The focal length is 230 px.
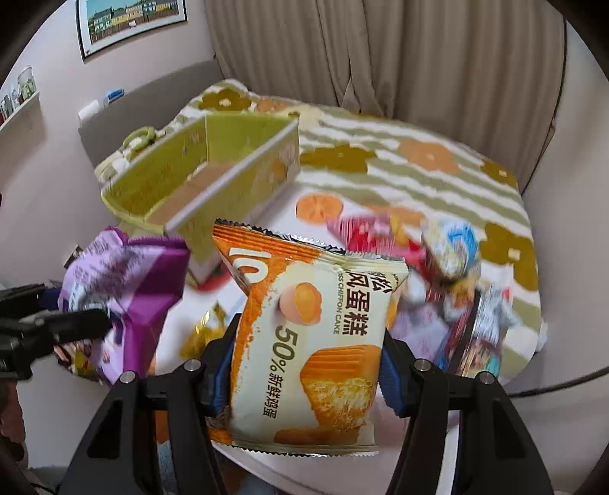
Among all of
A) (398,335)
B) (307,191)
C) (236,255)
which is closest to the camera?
(236,255)

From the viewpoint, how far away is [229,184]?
0.268 metres

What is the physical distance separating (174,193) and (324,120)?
890mm

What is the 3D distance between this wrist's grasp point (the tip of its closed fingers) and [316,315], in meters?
0.045

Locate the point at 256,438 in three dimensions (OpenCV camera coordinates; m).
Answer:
(-0.018, 0.068, 0.068)

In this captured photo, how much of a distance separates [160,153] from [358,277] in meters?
0.470

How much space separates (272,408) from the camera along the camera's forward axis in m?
0.071

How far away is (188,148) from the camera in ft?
1.407

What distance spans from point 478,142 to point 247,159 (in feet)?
4.449

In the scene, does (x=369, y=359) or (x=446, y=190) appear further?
(x=446, y=190)

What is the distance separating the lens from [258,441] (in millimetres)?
68

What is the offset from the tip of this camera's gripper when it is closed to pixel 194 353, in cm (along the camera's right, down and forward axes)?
(-12.9, 7.4, 10.5)

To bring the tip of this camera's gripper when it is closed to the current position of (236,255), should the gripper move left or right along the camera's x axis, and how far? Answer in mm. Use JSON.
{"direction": "left", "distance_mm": 31}

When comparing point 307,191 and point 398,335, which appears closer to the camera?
point 398,335

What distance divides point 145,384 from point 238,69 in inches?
72.29

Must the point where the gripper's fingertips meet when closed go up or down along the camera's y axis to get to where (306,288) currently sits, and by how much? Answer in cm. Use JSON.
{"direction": "up", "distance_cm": 2.5}

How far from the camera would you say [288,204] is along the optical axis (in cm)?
40.7

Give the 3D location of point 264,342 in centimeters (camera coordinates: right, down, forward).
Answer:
(-1.4, 3.0, 8.0)

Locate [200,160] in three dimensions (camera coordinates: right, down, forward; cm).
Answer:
(-24.4, -23.1, 47.1)

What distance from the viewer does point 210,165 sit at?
491mm

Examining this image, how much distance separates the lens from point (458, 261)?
235 mm

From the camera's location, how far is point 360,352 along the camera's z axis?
3.23 inches

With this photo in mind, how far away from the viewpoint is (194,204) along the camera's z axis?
23.4 centimetres

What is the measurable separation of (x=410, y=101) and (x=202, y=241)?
51.37 inches

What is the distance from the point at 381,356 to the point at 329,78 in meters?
1.490

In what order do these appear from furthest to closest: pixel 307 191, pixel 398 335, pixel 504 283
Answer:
pixel 307 191
pixel 504 283
pixel 398 335
